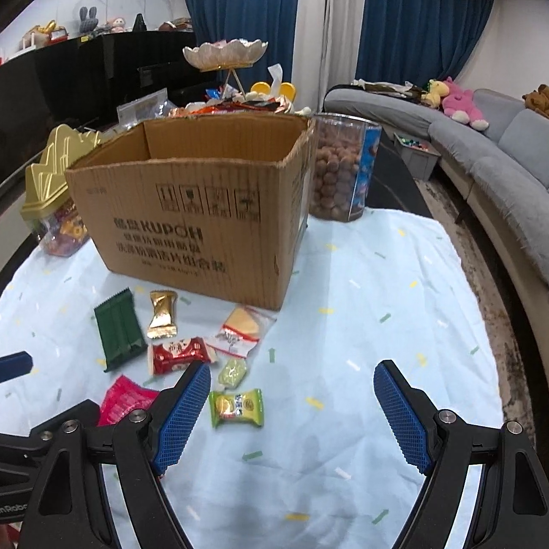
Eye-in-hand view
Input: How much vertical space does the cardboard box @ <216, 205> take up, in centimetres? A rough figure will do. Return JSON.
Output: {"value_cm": 15}
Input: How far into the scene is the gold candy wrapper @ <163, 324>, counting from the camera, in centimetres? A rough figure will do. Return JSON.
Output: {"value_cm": 23}
